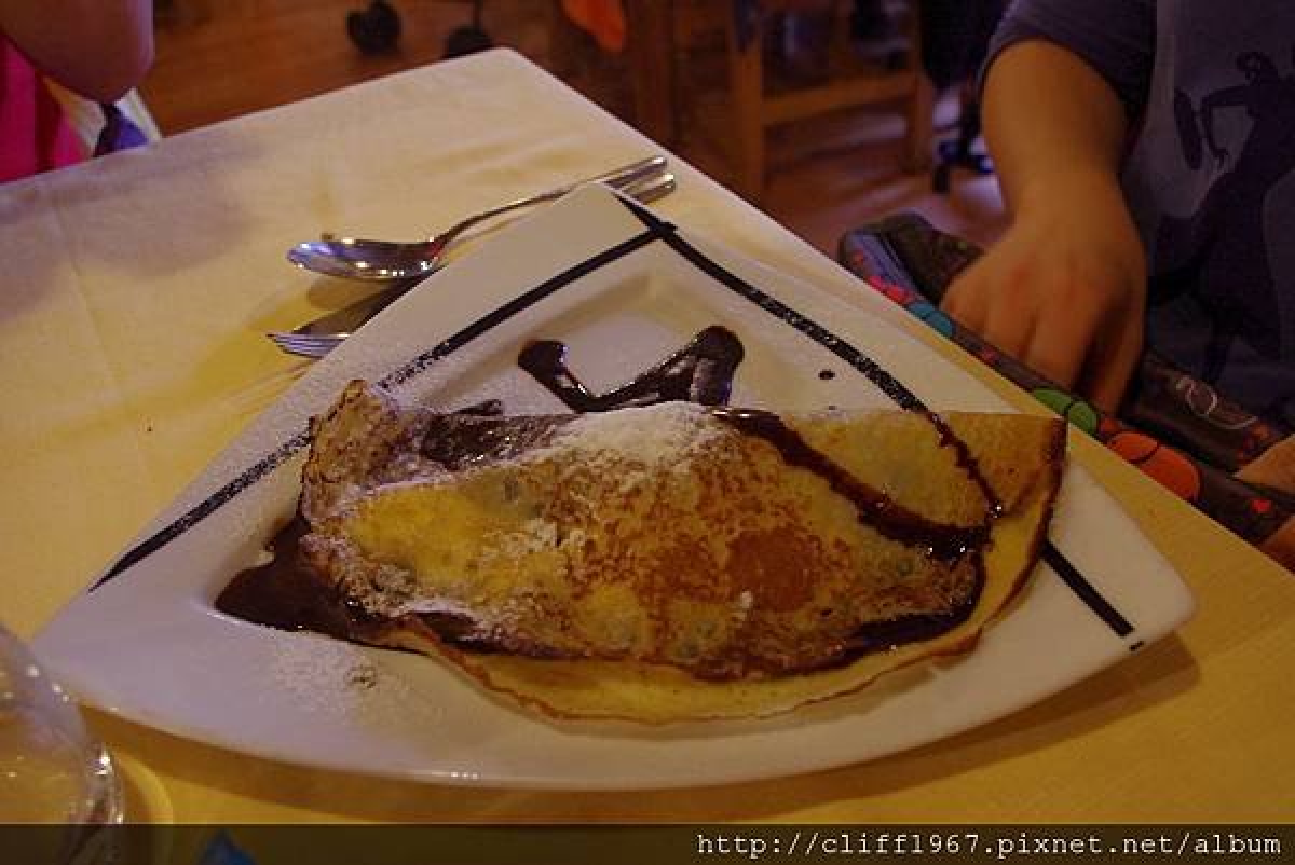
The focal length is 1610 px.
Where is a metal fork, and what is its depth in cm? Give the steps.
Location: (383, 298)
Edges: (279, 346), (672, 177)
Apparent span = sqrt((672 - 279)**2 + (346 - 177)**2) = 428 px
Actual span ~ 13.7 cm
Distance = focal length * actual span / apparent span = 1610 * 13.7 / 428 = 51.5 cm
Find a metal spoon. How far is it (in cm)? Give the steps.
Location: (434, 246)
Edges: (288, 259), (663, 165)
Apparent span = sqrt((663 - 288)**2 + (259 - 165)**2) = 387 px
Actual span ~ 13.3 cm
Distance = focal length * actual span / apparent span = 1610 * 13.3 / 387 = 55.3 cm
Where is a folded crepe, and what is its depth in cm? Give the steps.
Location: (670, 544)
Edges: (236, 583), (1039, 544)
Apparent span = sqrt((1039 - 236)**2 + (583 - 544)**2) = 804 px
Actual span ~ 20.4 cm
Distance = focal length * actual span / apparent span = 1610 * 20.4 / 804 = 40.9 cm
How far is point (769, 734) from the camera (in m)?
0.378
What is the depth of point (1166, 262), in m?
0.590
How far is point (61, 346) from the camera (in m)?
0.527
